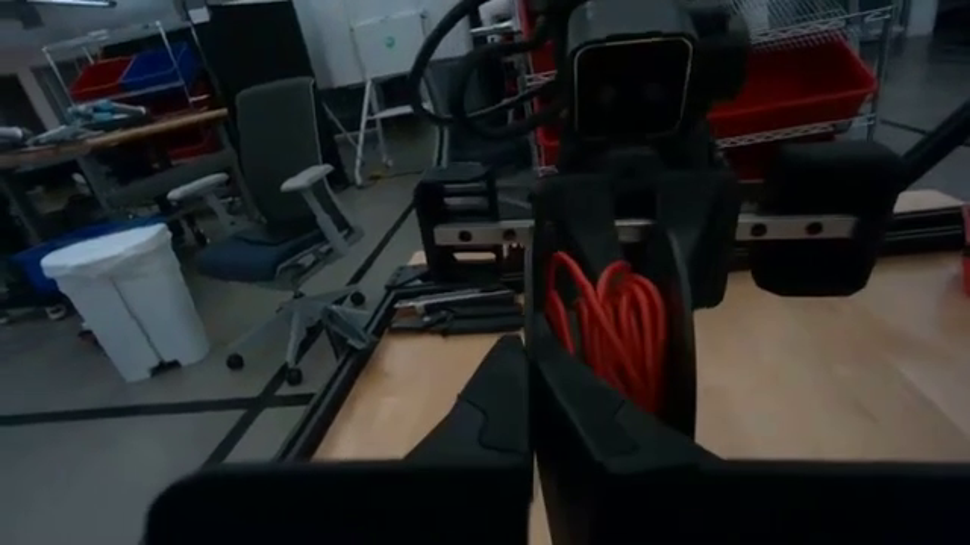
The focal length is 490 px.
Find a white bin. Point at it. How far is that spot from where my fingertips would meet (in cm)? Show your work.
Where the fingertips would meet: pixel (533, 362), depth ~ 11.0 cm
White bin: pixel (115, 271), depth ~ 194.9 cm
Forward = object depth - fingertip depth = 194.9 - 11.0 = 183.9 cm
Right of the fingertips ~ -150.6 cm
Down from the fingertips ~ -3.9 cm
Total distance = sqrt(forward**2 + right**2 + down**2) = sqrt(183.9**2 + (-150.6)**2 + (-3.9)**2) = 237.7 cm
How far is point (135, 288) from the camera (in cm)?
200.5
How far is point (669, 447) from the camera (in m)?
0.061
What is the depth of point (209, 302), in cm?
282.5
